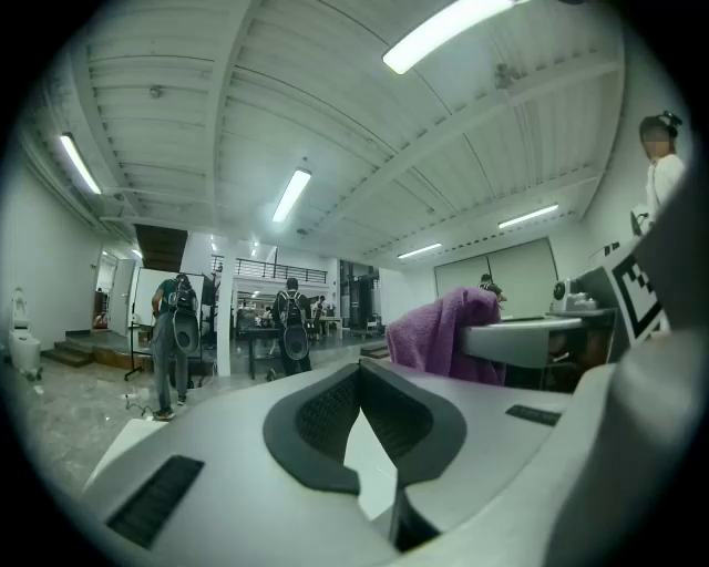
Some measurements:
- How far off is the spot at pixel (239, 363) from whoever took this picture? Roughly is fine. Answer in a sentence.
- The camera is separated from the spot at pixel (239, 363) by 2.5 meters.
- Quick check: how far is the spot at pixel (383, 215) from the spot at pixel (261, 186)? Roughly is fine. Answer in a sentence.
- A string stretched from the spot at pixel (383, 215) to the spot at pixel (261, 186) would measure 2.1 meters.
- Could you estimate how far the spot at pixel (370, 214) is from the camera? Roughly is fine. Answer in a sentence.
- The picture puts the spot at pixel (370, 214) at a depth of 2.9 meters.
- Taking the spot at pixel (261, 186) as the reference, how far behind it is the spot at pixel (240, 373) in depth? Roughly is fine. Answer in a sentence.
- The offset in depth of the spot at pixel (240, 373) relative to the spot at pixel (261, 186) is 0.4 meters.
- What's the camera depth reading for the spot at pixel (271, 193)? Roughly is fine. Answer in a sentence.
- The distance from the camera to the spot at pixel (271, 193) is 2.2 meters.
